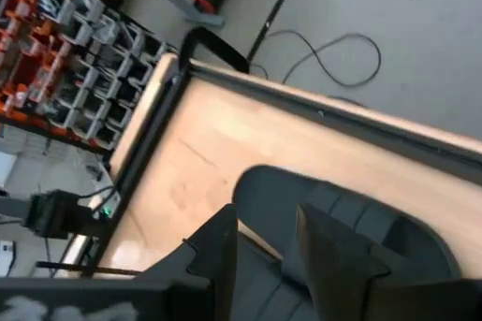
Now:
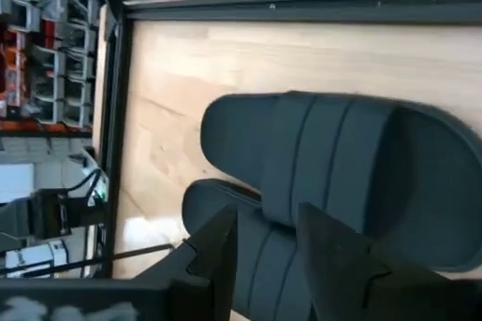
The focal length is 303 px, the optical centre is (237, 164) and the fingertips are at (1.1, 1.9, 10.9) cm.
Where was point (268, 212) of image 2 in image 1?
[283, 270]
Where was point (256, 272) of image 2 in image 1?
[261, 314]
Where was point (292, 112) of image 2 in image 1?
[324, 198]
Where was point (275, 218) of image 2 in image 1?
[290, 273]
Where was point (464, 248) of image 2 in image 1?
out of view
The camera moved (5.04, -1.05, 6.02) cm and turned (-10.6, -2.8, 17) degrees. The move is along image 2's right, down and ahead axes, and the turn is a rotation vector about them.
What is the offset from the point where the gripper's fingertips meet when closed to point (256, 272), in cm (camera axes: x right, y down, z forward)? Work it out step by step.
In image 1: (261, 314)
Lens distortion: small
With the camera's turn undone = (261, 314) rotated by (10.6, 2.8, -17) degrees = (306, 236)
Disparity in x = 306 − 256 = 50 px
Pixels from centre = 306 − 237 = 69 px
Depth = (focal length × move right − pixels from centre × move ahead) / disparity = (303 × 5.04 − 69 × 6.02) / 50 = (1527.12 − 415.38) / 50 = 1111.74 / 50 = 22.2 cm
Right of the camera = (x − centre x) × depth / focal length = (256 − 237) × 22.2 / 303 = 1.4 cm
Down from the camera = (y − centre y) × depth / focal length = (272 − 164) × 22.2 / 303 = 7.9 cm
From the fingertips = (right, down, depth) − fingertips = (1.4, 7.9, 22.2) − (1.1, 1.9, 10.9) = (0.3, 6.0, 11.3) cm
Between the fingers? no
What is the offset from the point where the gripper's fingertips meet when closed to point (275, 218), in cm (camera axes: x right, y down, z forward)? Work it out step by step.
In image 1: (290, 273)
Lens distortion: small
With the camera's turn undone = (290, 273) rotated by (10.6, 2.8, -17) degrees = (323, 193)
Disparity in x = 323 − 275 = 48 px
Pixels from centre = 323 − 237 = 86 px
Depth = (focal length × move right − pixels from centre × move ahead) / disparity = (303 × 5.04 − 86 × 6.02) / 48 = (1527.12 − 517.72) / 48 = 1009.4 / 48 = 21.0 cm
Right of the camera = (x − centre x) × depth / focal length = (275 − 237) × 21.0 / 303 = 2.6 cm
Down from the camera = (y − centre y) × depth / focal length = (218 − 164) × 21.0 / 303 = 3.7 cm
From the fingertips = (right, down, depth) − fingertips = (2.6, 3.7, 21.0) − (1.1, 1.9, 10.9) = (1.5, 1.8, 10.1) cm
Between the fingers? no
